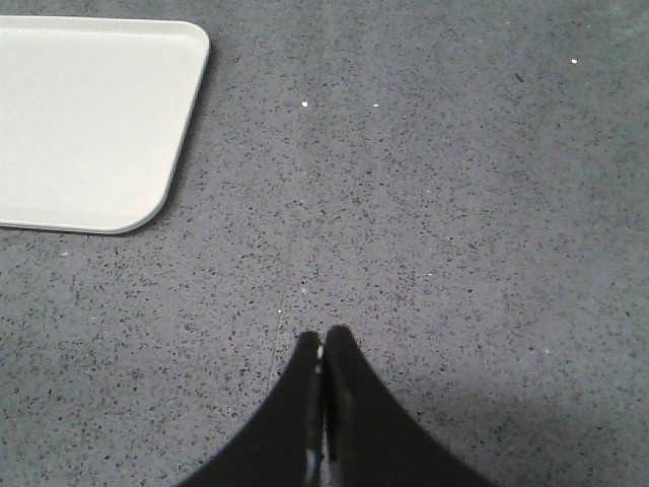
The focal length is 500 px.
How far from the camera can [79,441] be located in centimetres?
28.0

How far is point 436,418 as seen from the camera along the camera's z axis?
281 mm

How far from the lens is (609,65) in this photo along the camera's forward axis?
42.6 centimetres

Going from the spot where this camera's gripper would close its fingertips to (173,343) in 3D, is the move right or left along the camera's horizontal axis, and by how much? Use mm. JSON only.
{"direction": "left", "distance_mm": 94}

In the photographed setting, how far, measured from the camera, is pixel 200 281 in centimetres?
32.9

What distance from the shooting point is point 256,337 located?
308 millimetres

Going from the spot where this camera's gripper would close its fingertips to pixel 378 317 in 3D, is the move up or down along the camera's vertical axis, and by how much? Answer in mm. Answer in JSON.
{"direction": "down", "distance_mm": 22}

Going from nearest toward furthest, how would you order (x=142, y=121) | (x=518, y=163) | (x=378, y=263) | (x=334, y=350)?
(x=334, y=350)
(x=378, y=263)
(x=518, y=163)
(x=142, y=121)

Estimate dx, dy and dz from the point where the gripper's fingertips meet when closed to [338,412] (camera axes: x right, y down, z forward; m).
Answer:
(0.000, -0.002, -0.032)

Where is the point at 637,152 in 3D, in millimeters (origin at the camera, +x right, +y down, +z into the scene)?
(236, -59, 376)

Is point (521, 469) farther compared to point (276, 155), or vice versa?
point (276, 155)

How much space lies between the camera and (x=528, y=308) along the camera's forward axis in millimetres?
314

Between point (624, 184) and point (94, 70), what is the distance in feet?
1.421

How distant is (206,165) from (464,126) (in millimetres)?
203

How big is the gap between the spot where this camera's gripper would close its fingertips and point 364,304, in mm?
203

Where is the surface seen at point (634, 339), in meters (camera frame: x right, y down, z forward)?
(0.188, 0.064, 0.302)

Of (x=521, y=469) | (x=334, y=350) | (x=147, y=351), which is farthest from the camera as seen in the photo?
(x=147, y=351)

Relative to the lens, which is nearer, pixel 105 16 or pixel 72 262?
pixel 72 262

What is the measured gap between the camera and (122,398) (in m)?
0.292

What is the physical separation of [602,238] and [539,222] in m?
0.041

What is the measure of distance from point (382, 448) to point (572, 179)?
1.150 ft

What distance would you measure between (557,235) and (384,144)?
139mm

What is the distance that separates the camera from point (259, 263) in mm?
335

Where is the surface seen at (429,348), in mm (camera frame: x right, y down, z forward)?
(65, 70, 302)

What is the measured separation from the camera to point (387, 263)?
0.333 metres

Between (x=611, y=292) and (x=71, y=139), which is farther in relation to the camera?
(x=71, y=139)
